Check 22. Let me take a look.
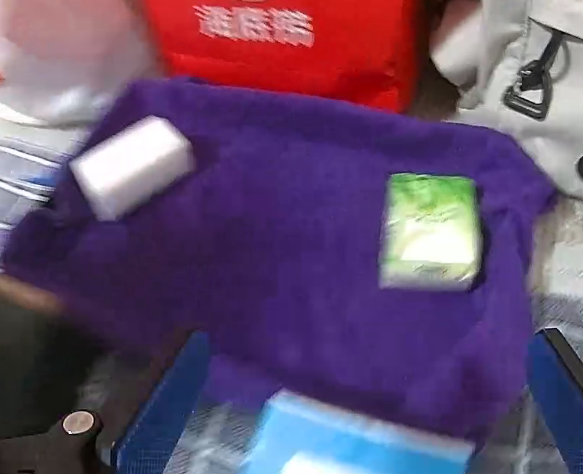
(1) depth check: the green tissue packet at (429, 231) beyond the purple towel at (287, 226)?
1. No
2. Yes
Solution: 1
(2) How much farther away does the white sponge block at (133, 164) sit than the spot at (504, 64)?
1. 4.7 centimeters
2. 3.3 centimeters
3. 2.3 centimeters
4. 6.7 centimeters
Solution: 1
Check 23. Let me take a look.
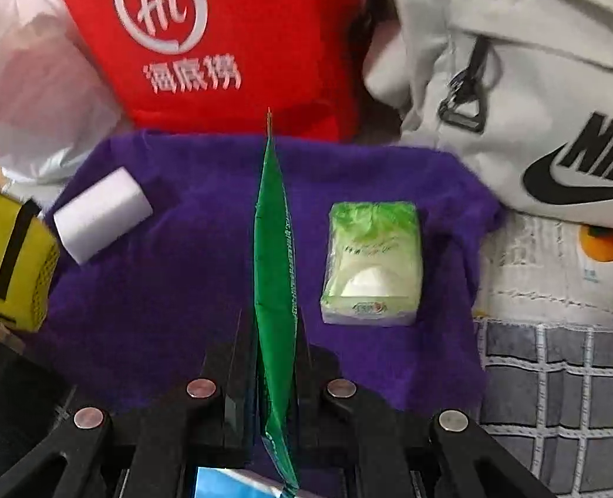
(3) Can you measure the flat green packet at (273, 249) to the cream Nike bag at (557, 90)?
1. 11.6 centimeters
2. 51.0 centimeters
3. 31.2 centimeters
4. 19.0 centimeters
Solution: 4
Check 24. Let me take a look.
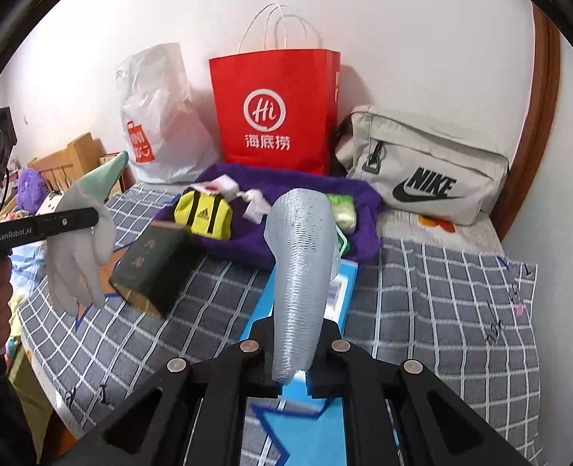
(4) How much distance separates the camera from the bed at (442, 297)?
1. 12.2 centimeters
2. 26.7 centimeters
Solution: 2
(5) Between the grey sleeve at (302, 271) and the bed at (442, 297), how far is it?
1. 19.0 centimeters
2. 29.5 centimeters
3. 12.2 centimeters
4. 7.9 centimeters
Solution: 2
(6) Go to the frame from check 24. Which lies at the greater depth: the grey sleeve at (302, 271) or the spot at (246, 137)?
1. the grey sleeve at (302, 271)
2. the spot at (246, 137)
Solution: 2
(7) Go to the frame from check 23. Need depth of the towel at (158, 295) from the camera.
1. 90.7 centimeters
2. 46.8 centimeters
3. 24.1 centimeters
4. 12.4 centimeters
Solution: 3
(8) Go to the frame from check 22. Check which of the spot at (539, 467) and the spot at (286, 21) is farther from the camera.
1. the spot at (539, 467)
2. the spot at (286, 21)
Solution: 2
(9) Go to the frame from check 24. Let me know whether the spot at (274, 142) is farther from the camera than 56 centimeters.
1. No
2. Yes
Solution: 1
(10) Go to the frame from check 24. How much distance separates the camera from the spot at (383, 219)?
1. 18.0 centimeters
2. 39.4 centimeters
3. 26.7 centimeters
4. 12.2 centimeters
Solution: 2
